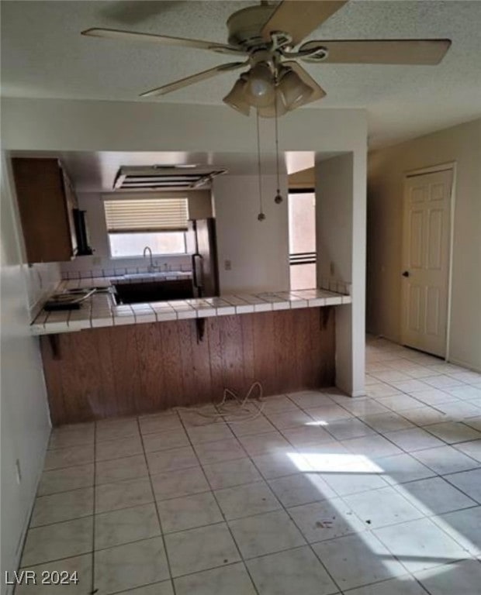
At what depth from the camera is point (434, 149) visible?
446 cm

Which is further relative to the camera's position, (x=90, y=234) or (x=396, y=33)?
(x=90, y=234)

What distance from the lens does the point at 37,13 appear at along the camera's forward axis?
5.48ft

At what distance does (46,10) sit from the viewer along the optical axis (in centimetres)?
165

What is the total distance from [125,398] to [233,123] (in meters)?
2.34

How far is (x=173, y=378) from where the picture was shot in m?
3.65

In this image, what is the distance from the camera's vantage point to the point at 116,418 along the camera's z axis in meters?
3.52

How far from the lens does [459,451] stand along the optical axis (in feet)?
9.11

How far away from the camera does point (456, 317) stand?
437 cm

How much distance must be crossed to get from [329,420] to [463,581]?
61.7 inches

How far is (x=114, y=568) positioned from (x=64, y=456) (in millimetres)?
1203

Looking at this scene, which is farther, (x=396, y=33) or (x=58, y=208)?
(x=58, y=208)

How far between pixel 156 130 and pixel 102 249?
11.2 feet

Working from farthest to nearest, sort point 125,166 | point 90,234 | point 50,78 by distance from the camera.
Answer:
point 90,234 → point 125,166 → point 50,78

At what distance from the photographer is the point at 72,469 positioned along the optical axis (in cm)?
277

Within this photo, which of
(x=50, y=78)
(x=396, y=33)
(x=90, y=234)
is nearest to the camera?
(x=396, y=33)

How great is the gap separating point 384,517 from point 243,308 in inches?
69.0

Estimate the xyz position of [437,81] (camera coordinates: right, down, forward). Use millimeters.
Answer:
(1272, -1398, 2750)

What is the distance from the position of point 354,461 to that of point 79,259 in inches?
185

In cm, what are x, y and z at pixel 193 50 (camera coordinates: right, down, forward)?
(-23, -121, 209)

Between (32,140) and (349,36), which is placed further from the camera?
(32,140)

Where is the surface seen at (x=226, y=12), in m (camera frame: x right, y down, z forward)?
(-0.06, -1.15, 1.72)

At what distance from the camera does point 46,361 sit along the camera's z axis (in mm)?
3324
